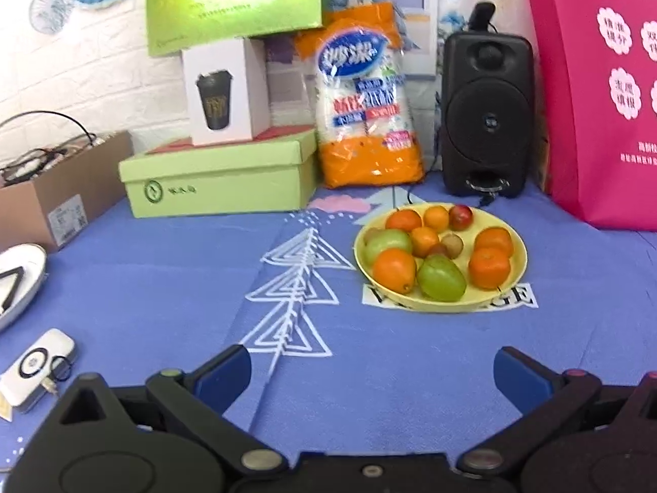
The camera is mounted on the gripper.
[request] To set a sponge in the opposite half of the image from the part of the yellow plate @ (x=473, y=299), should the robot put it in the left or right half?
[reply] Left.
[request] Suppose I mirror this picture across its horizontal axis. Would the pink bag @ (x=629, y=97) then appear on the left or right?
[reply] Right.
